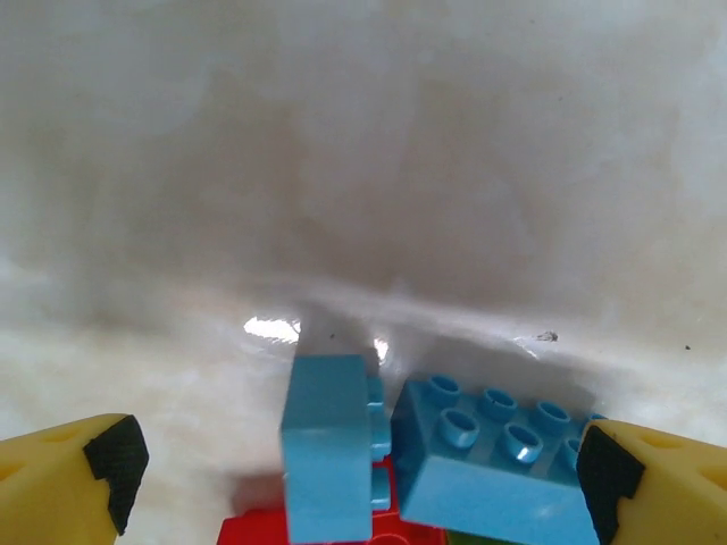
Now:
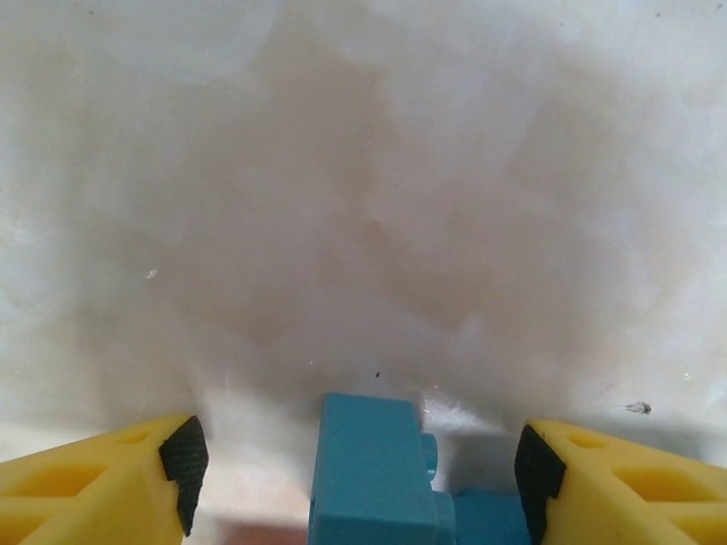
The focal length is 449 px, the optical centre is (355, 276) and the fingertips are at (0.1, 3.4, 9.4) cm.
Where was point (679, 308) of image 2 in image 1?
[559, 252]
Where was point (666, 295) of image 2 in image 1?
[546, 243]
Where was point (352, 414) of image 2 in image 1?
[313, 368]
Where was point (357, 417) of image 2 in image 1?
[316, 369]
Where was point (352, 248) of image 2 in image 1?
[296, 239]
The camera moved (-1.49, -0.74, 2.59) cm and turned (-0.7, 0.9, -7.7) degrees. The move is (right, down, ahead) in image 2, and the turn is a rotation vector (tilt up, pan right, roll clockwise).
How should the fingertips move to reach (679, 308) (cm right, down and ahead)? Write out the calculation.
Same point in image 1: (559, 252)
Lens distortion: small
With the camera's turn undone = (559, 252) rotated by (0.7, -0.9, 7.7) degrees = (552, 274)
Disparity in x = 552 - 679 = -127 px
Pixels from centre = 552 - 355 = 197 px
Depth = (focal length * move right - pixels from centre * move ahead) / disparity = (449 * (-1.49) - 197 * 2.59) / (-127) = (-669.01 - 510.23) / (-127) = -1179.24 / (-127) = 9.3 cm
Right of the camera = (x - centre x) * depth / focal length = (679 - 355) * 9.3 / 449 = 6.7 cm
Down from the camera = (y - centre y) * depth / focal length = (308 - 276) * 9.3 / 449 = 0.7 cm
From the fingertips = (right, down, depth) - fingertips = (6.7, 0.7, 9.3) - (0.1, 3.4, 9.4) = (6.6, -2.7, -0.1) cm
If I closed now, would that point be between the fingertips? no
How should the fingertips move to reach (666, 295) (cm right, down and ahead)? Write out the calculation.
Same point in image 1: (546, 243)
Lens distortion: small
With the camera's turn undone = (546, 243) rotated by (0.7, -0.9, 7.7) degrees = (541, 263)
Disparity in x = 541 - 666 = -125 px
Pixels from centre = 541 - 355 = 186 px
Depth = (focal length * move right - pixels from centre * move ahead) / disparity = (449 * (-1.49) - 186 * 2.59) / (-125) = (-669.01 - 481.74) / (-125) = -1150.75 / (-125) = 9.2 cm
Right of the camera = (x - centre x) * depth / focal length = (666 - 355) * 9.2 / 449 = 6.4 cm
Down from the camera = (y - centre y) * depth / focal length = (295 - 276) * 9.2 / 449 = 0.4 cm
From the fingertips = (right, down, depth) - fingertips = (6.4, 0.4, 9.2) - (0.1, 3.4, 9.4) = (6.3, -3.0, -0.2) cm
If I closed now, would that point be between the fingertips? no
